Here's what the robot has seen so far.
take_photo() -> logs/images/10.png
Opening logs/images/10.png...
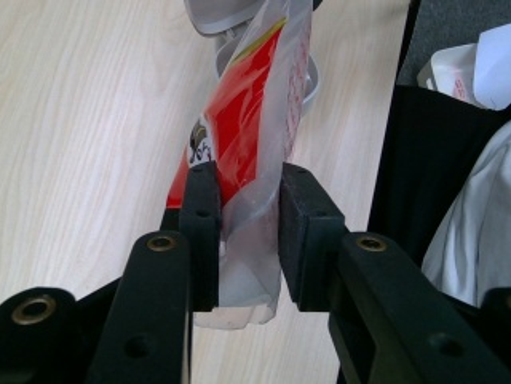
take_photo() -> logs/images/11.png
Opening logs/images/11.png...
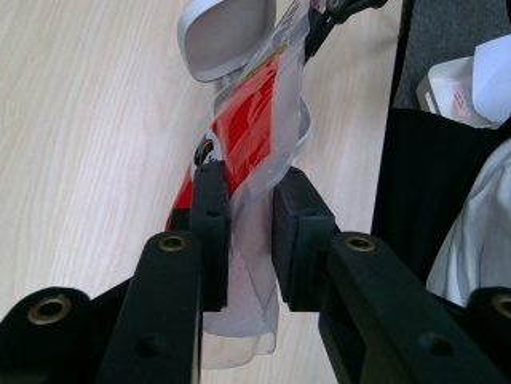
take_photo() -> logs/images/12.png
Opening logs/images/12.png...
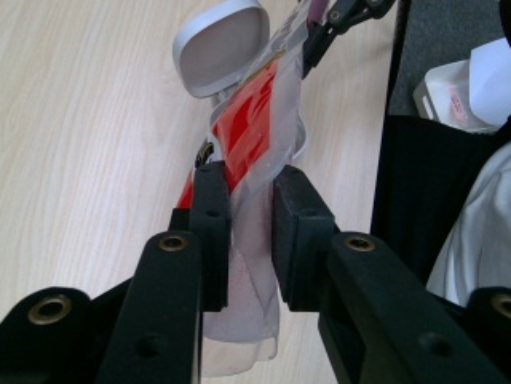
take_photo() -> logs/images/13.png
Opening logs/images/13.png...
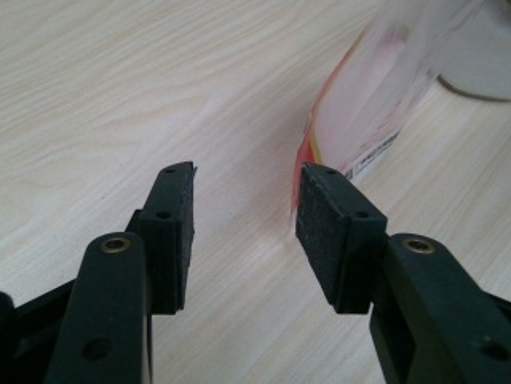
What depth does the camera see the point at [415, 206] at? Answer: About 21.2 cm.
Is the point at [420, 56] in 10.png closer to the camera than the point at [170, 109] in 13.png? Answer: Nope.
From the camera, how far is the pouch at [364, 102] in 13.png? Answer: About 14.1 cm.
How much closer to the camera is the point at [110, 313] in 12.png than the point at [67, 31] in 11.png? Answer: 34.6 cm.
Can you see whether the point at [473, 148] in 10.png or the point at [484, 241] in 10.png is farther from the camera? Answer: The point at [473, 148] in 10.png.
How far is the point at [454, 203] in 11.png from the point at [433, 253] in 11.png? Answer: About 6.6 cm.
